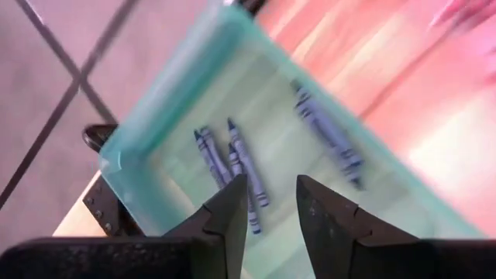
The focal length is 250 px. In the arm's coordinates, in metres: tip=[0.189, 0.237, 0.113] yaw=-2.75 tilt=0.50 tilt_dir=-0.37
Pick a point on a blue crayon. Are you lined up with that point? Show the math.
Blue crayon: at (236, 140)
Going straight down, the gripper lands at: (313, 160)
Error right in the picture ≈ -0.074 m
Error up in the picture ≈ 0.018 m
Picture right, in the arm's axes = (cos(yaw), sin(yaw)) = (cos(-2.75), sin(-2.75)) = (-0.924, -0.382)
Picture up, in the arm's axes = (-sin(yaw), cos(yaw)) = (0.382, -0.924)
Move = error right × picture right + error up × picture up = -0.074 × (-0.924, -0.382) + 0.018 × (0.382, -0.924) = (0.075, 0.012) m
Goal = tip + move = (0.189, 0.237) + (0.075, 0.012) = (0.264, 0.249) m
Length of the move = √(0.075² + 0.012²) = 0.076 m
Lined up (within 0.02 m)? 0.076 ≥ 0.02, so no
